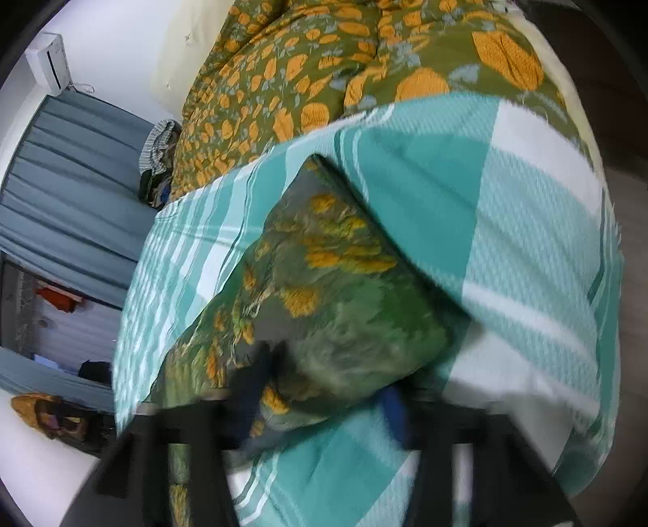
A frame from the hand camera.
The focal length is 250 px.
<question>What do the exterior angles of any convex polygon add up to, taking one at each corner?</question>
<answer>They always add up to 360 degrees.</answer>
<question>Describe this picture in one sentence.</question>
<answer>A dark gripper reaches toward a folded green and yellow cloth on a bed with a teal and white cover, with a leafy orange-patterned fabric above it and blue-grey curtains to the left.</answer>
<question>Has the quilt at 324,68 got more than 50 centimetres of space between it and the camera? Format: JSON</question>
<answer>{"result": false}</answer>
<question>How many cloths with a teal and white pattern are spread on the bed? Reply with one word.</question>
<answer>One</answer>
